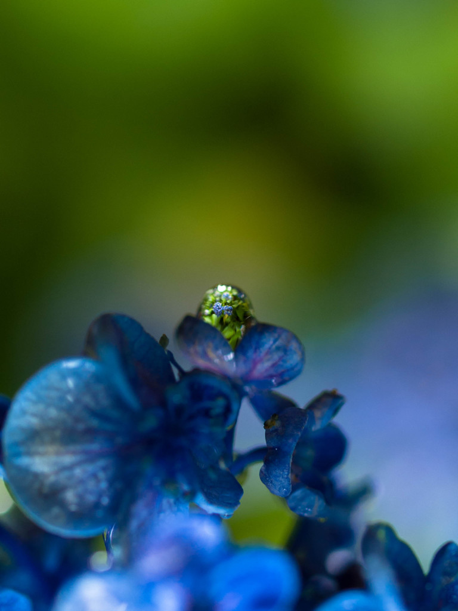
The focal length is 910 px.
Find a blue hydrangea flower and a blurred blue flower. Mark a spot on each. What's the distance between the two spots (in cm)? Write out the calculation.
Blue hydrangea flower: pixel (248, 356), depth: about 8.6 cm
Blurred blue flower: pixel (302, 450), depth: about 9.1 cm
Gap across the image: about 1.1 cm
Depth gap = 9.1 - 8.6 = 0.5 cm
Distance = sqrt(gap across the image^2 + depth gap^2) = sqrt(1.1^2 + 0.5^2) = 1.2 cm
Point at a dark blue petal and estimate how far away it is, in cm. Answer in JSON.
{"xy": [281, 449], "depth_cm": 8.3}
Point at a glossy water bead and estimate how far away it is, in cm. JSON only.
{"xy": [228, 311], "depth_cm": 9.3}
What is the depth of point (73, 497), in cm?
7.6
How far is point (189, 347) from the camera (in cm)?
8.5
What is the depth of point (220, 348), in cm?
8.6
